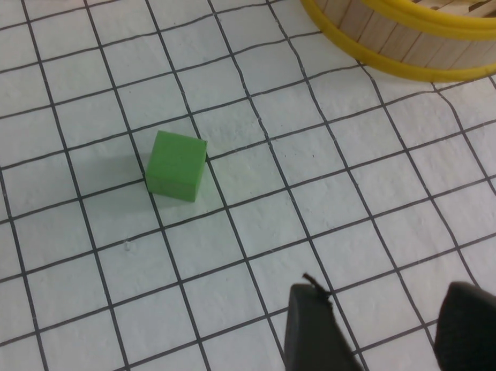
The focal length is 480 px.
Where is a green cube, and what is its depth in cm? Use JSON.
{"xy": [175, 165], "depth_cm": 31.6}
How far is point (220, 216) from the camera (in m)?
0.342
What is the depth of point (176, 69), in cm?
38.0
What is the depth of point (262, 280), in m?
0.328
